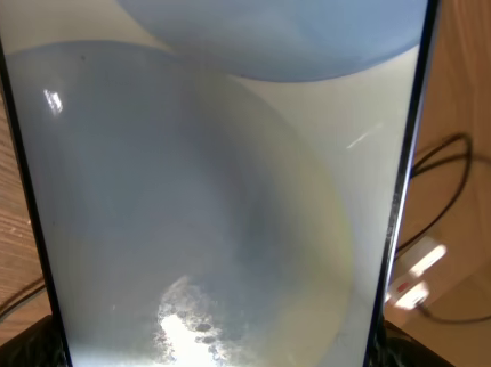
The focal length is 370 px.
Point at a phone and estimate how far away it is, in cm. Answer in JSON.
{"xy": [214, 114], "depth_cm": 6.7}
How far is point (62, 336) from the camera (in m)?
0.09
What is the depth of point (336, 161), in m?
0.07
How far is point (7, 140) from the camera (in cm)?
19.2
